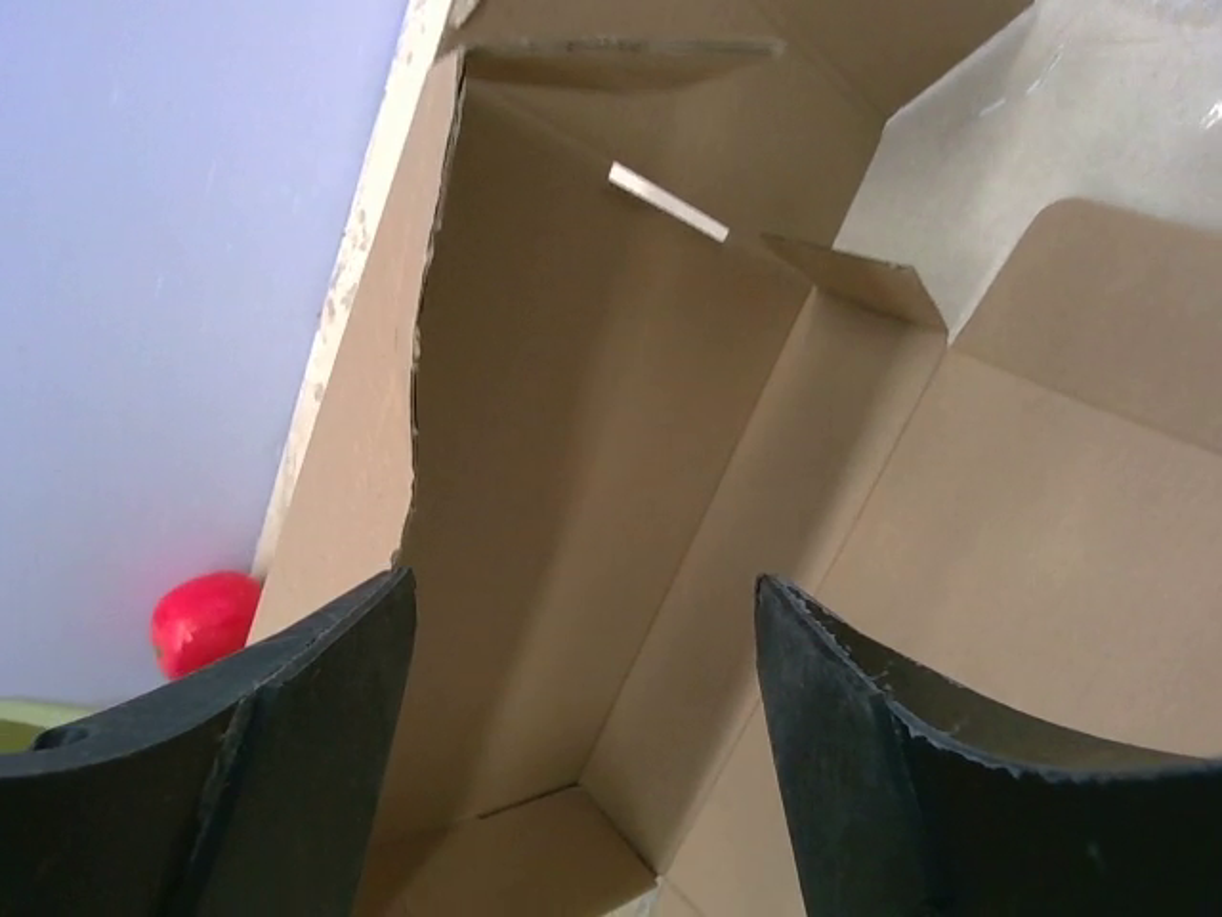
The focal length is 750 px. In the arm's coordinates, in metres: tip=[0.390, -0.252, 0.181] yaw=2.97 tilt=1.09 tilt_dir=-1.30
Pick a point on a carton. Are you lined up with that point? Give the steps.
Carton: at (631, 396)
Where the gripper would land, going straight down: (873, 561)
Gap right in the image ≈ -0.057 m
Gap up in the image ≈ 0.057 m
Image right, in the arm's axes = (cos(yaw), sin(yaw)) = (cos(2.97), sin(2.97)) = (-0.985, 0.171)
Image up, in the arm's axes = (-sin(yaw), cos(yaw)) = (-0.171, -0.985)
Move = gap right × image right + gap up × image up = -0.057 × (-0.985, 0.171) + 0.057 × (-0.171, -0.985) = (0.046, -0.066) m
New position = tip + move = (0.390, -0.252) + (0.046, -0.066) = (0.436, -0.318) m
Distance to move = √(0.046² + (-0.066)²) = 0.080 m
Lined up (within 0.02 m)? 0.080 ≥ 0.02, so no
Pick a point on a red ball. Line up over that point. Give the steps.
Red ball: at (205, 616)
Where the gripper would land, going straight down: (873, 561)
Gap right in the image ≈ -0.407 m
Gap up in the image ≈ -0.046 m
Image right, in the arm's axes = (cos(yaw), sin(yaw)) = (cos(2.97), sin(2.97)) = (-0.985, 0.171)
Image up, in the arm's axes = (-sin(yaw), cos(yaw)) = (-0.171, -0.985)
Move = gap right × image right + gap up × image up = -0.407 × (-0.985, 0.171) + (-0.046) × (-0.171, -0.985) = (0.409, -0.024) m
New position = tip + move = (0.390, -0.252) + (0.409, -0.024) = (0.799, -0.276) m
Distance to move = √(0.409² + (-0.024)²) = 0.410 m
Already lined up (within 0.02 m)? 0.410 ≥ 0.02, so no
